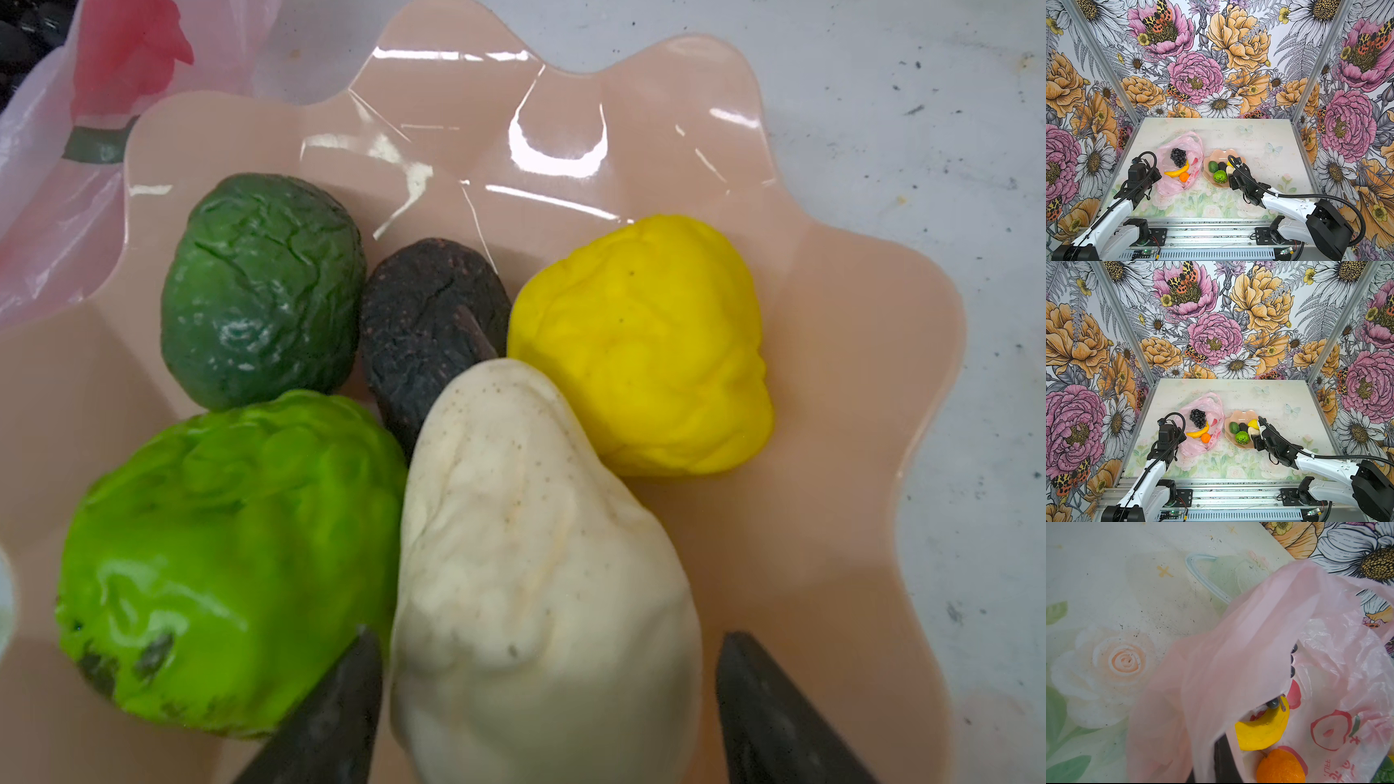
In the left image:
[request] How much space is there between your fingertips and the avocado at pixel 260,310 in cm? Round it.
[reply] 11
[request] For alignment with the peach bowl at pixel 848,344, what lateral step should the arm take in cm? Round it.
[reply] 8 to the right
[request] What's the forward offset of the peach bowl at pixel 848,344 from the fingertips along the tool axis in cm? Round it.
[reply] 7
